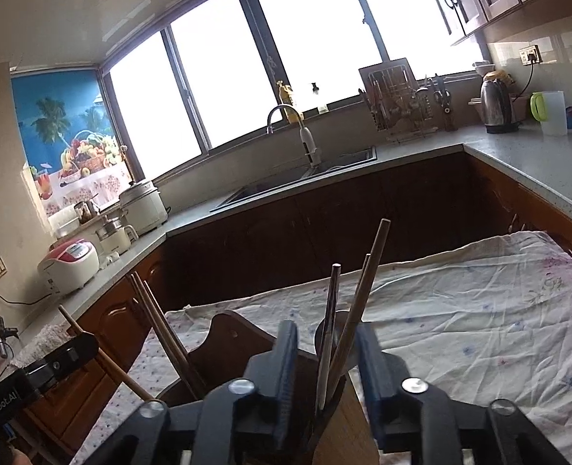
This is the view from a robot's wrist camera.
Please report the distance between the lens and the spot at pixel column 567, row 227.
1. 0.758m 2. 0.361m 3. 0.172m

2. 0.361m

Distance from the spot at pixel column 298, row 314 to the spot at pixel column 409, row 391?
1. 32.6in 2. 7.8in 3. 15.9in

3. 15.9in

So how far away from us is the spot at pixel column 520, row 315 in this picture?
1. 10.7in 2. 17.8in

1. 10.7in

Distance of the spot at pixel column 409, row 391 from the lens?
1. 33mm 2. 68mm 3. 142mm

2. 68mm

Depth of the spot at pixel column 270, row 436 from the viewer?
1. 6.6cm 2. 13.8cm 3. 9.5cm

1. 6.6cm

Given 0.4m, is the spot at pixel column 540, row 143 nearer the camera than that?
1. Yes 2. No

2. No

